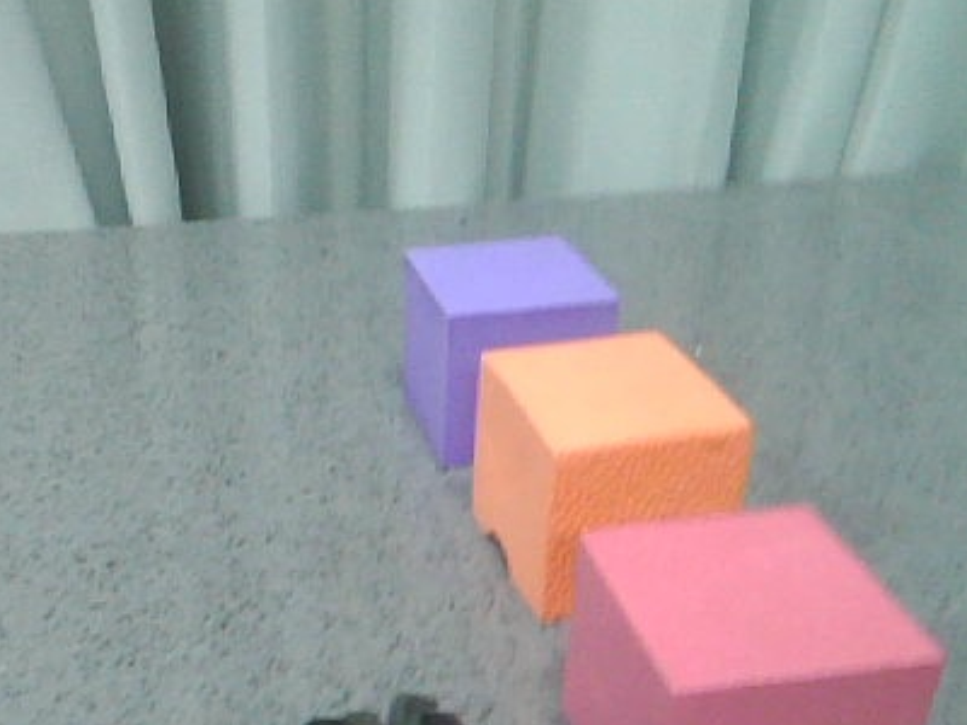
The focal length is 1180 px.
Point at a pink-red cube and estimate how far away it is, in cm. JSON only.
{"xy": [750, 682], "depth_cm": 23.9}
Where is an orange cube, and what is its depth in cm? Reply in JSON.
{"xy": [610, 428], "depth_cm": 32.3}
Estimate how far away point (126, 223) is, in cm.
63.8
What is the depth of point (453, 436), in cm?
41.3
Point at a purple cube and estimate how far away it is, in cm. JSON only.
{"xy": [477, 296], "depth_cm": 39.9}
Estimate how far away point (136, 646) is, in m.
0.340
